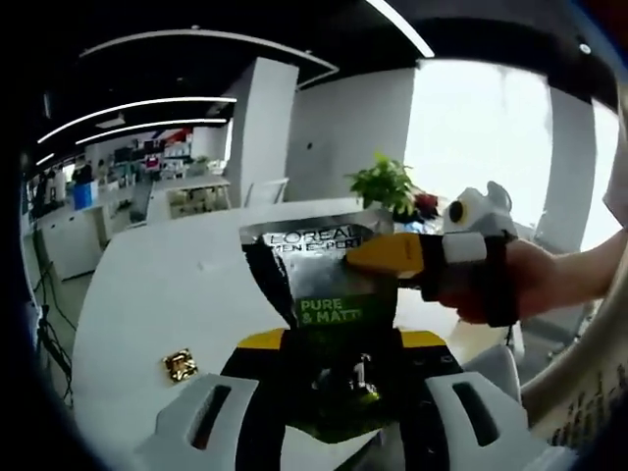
The distance between the lens and the point at (316,103) is 2.86 m.
The distance between the lens and the point at (429,317) is 0.44 m.
The distance between the lens and the point at (348,93) is 2.50 m.
The distance between the lens and the point at (351,140) is 2.66 m.
The distance between the lens and the point at (425,135) is 2.05 m.
The distance between the lens and the point at (479,251) is 0.13 m.
The point at (387,74) has a depth from the camera of 2.08 m.
As the crow flies, the point at (425,135) to the point at (387,74) is 1.10 m.
